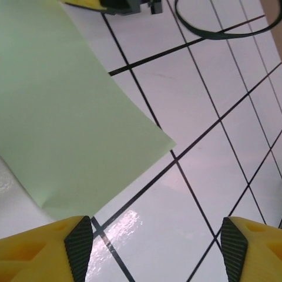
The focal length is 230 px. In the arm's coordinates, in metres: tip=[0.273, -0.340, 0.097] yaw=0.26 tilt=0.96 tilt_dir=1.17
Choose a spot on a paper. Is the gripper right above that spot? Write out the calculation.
Paper: at (54, 106)
Spot straight below the gripper: (70, 215)
Gap right in the image: about -0.019 m
Gap up in the image: about 0.075 m
Image right, in the arm's axes = (cos(yaw), sin(yaw)) = (cos(0.26), sin(0.26)) = (0.966, 0.257)
Image up, in the arm's axes = (-sin(yaw), cos(yaw)) = (-0.257, 0.966)
Move = gap right * image right + gap up * image up = -0.019 * (0.966, 0.257) + 0.075 * (-0.257, 0.966) = (-0.038, 0.068) m
Target = tip + move = (0.273, -0.340) + (-0.038, 0.068) = (0.235, -0.272) m
Length of the move = sqrt((-0.038)^2 + 0.068^2) = 0.078 m
Lined up (within 0.02 m)? 0.078 >= 0.02, so no
